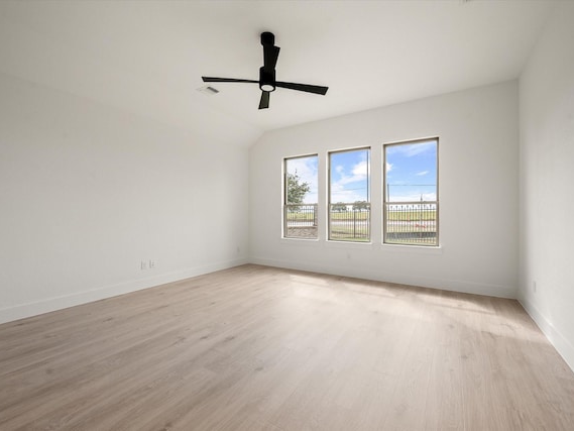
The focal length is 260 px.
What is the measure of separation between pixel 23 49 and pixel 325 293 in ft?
14.7

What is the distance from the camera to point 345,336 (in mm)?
2498

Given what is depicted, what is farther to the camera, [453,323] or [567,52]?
[453,323]

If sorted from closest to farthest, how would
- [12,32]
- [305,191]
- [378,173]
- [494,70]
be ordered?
[12,32] < [494,70] < [378,173] < [305,191]

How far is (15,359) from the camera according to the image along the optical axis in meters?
2.21

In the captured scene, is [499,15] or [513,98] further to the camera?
[513,98]

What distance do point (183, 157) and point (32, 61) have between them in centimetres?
218

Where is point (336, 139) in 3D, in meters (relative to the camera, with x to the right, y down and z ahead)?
(0.96, -1.46, 5.01)

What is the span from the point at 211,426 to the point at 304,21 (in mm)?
3240

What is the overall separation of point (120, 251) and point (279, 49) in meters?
3.52

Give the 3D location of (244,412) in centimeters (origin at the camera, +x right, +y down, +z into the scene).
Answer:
(-25, 116, 155)

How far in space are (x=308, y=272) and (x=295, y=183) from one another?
6.35 feet

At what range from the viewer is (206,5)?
2361 mm

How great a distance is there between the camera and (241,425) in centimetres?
145

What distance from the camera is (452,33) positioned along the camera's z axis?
2620 mm

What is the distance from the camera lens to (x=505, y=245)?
3.52 meters

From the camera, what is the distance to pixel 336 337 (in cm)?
248

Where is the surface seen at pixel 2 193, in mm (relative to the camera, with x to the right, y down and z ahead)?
(-3087, -241, 2971)

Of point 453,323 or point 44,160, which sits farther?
point 44,160

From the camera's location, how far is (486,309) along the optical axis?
122 inches

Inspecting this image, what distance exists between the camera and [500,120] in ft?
11.6

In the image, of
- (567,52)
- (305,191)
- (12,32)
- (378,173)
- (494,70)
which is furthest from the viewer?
(305,191)

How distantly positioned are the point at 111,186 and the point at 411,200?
183 inches
